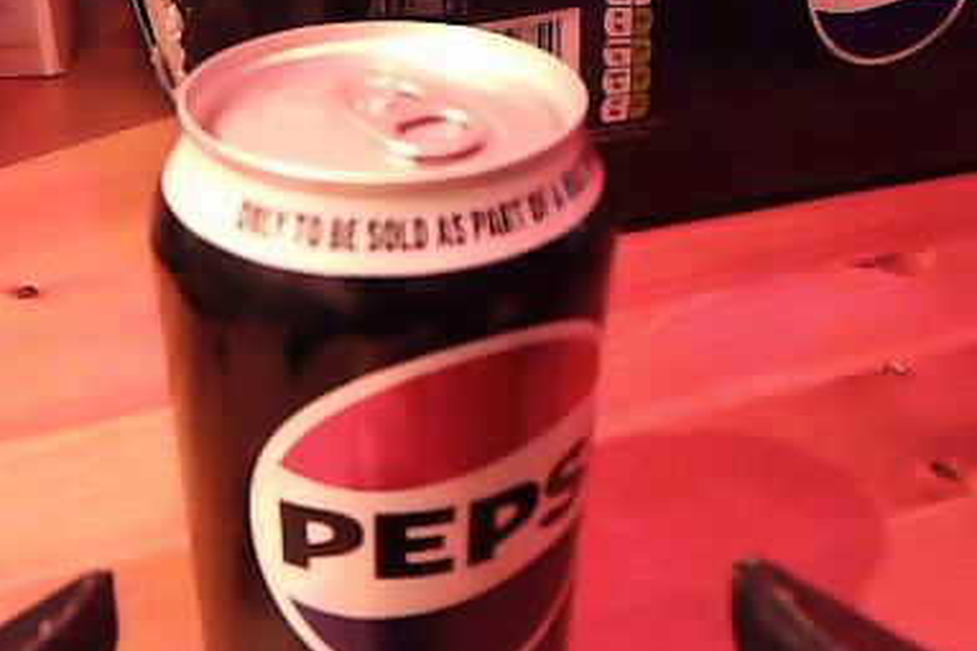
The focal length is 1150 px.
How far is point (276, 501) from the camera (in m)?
0.15
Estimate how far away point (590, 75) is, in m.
0.33
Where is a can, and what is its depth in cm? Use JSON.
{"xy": [383, 233], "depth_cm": 13.4}
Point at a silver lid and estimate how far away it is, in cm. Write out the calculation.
Pixel: (378, 103)
Opposite edges: (180, 114), (585, 93)
Span in pixels = sqrt((585 - 180)**2 + (114 - 93)**2) = 406 px
Actual span ~ 5.3 cm
Distance = focal length * actual span / span in pixels = 1150 * 5.3 / 406 = 15.0 cm
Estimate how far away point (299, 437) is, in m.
0.15
